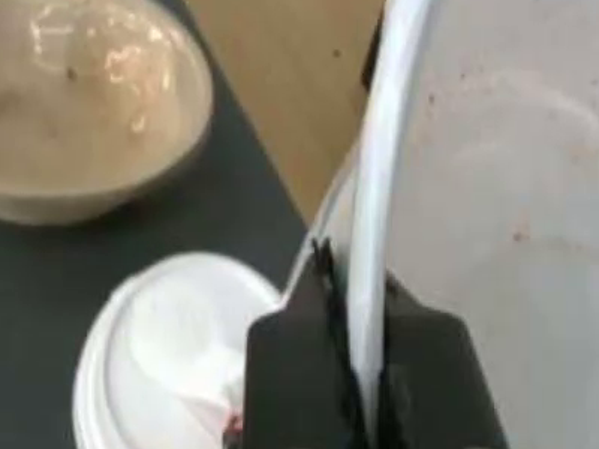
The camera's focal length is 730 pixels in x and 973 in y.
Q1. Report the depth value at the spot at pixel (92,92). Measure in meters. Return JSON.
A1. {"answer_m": 0.520}

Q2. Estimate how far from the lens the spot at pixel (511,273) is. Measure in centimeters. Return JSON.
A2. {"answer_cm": 20.1}

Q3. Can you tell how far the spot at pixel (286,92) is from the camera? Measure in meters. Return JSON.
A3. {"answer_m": 0.609}

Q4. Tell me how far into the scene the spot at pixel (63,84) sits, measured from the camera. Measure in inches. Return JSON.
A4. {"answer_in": 20.5}

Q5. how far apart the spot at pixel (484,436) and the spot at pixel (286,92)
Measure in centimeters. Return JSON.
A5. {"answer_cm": 52.2}

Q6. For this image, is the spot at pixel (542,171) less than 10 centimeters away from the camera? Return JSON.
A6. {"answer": false}

